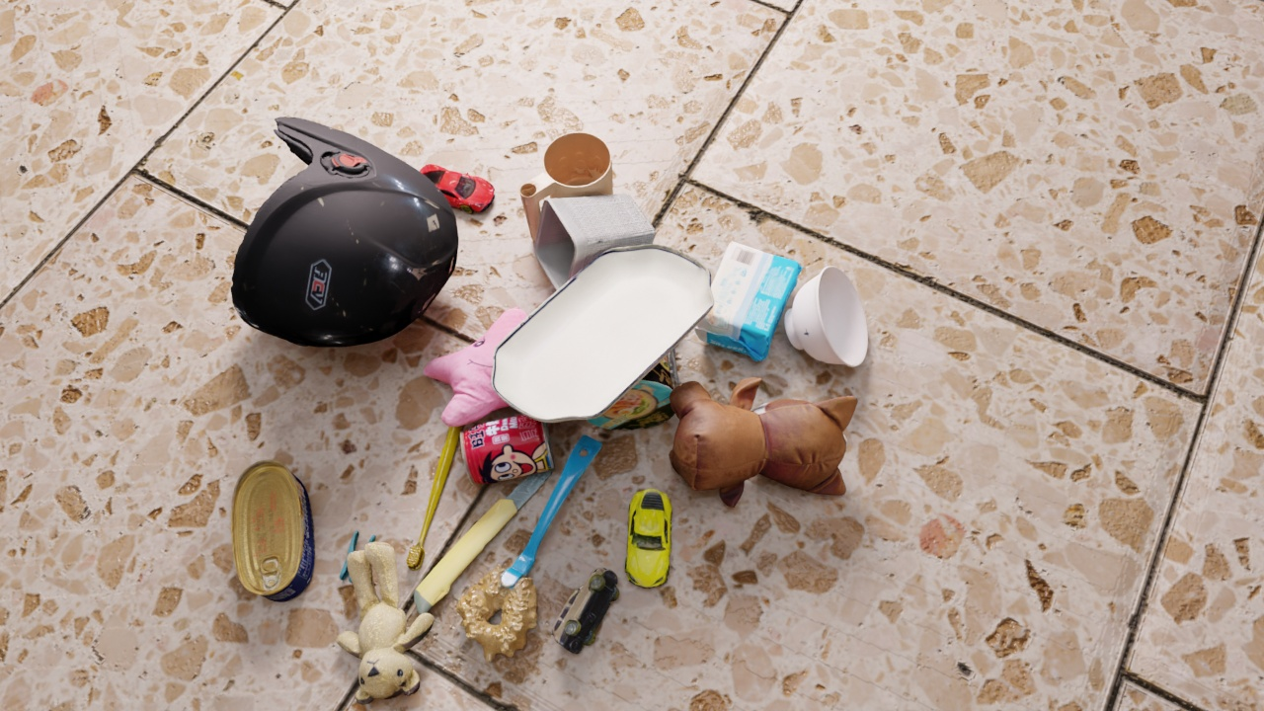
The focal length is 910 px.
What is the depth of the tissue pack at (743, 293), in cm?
106.9
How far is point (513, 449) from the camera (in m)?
0.96
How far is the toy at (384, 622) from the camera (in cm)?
91.9
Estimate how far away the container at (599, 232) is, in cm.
108.0
